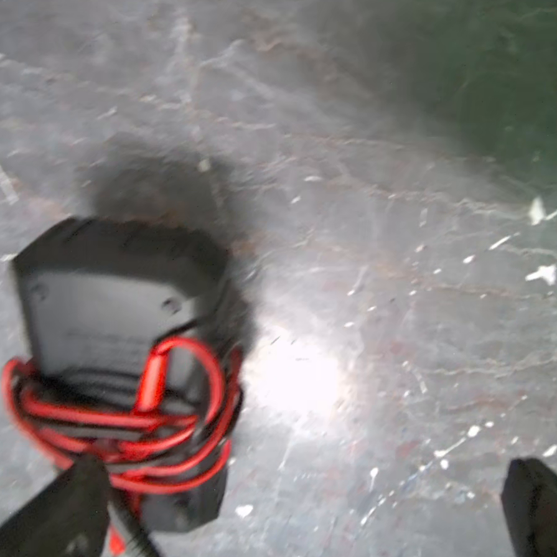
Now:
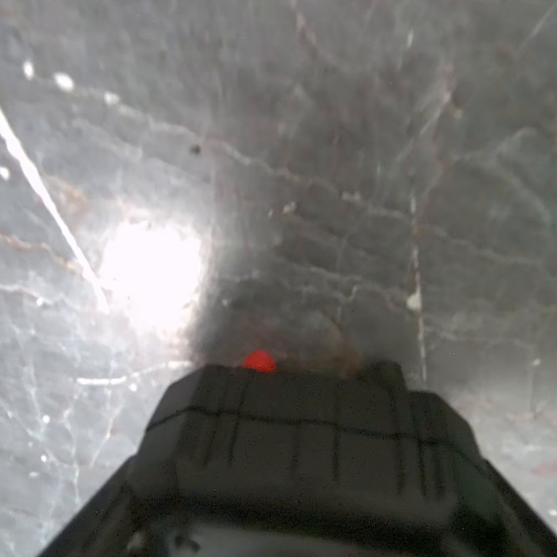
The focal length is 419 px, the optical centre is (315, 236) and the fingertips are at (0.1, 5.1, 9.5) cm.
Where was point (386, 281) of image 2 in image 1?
[183, 153]
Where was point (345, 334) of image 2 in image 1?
[166, 196]
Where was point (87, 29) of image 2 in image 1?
out of view
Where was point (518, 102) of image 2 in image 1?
[228, 24]
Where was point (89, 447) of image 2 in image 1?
[16, 312]
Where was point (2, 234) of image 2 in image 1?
out of view
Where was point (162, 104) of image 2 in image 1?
[27, 56]
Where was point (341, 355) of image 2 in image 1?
[167, 212]
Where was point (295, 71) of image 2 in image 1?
[98, 25]
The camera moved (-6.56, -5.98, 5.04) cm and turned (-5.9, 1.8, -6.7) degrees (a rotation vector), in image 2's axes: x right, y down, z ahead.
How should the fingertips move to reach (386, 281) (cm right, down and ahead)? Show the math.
Same point in image 1: (183, 153)
Lens distortion: small
Without the rotation = (183, 153) rotated by (5.9, -1.8, 6.7) degrees = (178, 90)
Disparity in x = 178 - 386 = -208 px
Pixels from centre = 178 - 315 = -137 px
Depth = (focal length · move right - pixels from centre · move ahead) / disparity = (419 · (-6.56) - (-137) · 5.04) / (-208) = (-2748.64 - (-690.48)) / (-208) = -2058.16 / (-208) = 9.9 cm
Right of the camera = (x - centre x) · depth / focal length = (386 - 315) · 9.9 / 419 = 1.7 cm
Down from the camera = (y - centre y) · depth / focal length = (281 - 236) · 9.9 / 419 = 1.1 cm
Offset = (right, down, depth) - fingertips = (1.7, 1.1, 9.9) - (0.1, 5.1, 9.5) = (1.6, -4.0, 0.4) cm
Between the fingers? no
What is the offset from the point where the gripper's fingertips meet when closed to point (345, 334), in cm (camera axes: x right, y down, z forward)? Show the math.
Same point in image 1: (166, 196)
Lens distortion: small
Without the rotation = (166, 196) rotated by (5.9, -1.8, 6.7) degrees = (157, 133)
Disparity in y = 133 - 334 = -201 px
Pixels from centre = 133 - 236 = -103 px
Depth = (focal length · move down - pixels from centre · move ahead) / disparity = (419 · (-5.98) - (-103) · 5.04) / (-201) = (-2505.62 - (-519.12)) / (-201) = -1986.5 / (-201) = 9.9 cm
Right of the camera = (x - centre x) · depth / focal length = (345 - 315) · 9.9 / 419 = 0.7 cm
Down from the camera = (y - centre y) · depth / focal length = (334 - 236) · 9.9 / 419 = 2.3 cm
Offset = (right, down, depth) - fingertips = (0.7, 2.3, 9.9) - (0.1, 5.1, 9.5) = (0.6, -2.8, 0.4) cm
Between the fingers? no
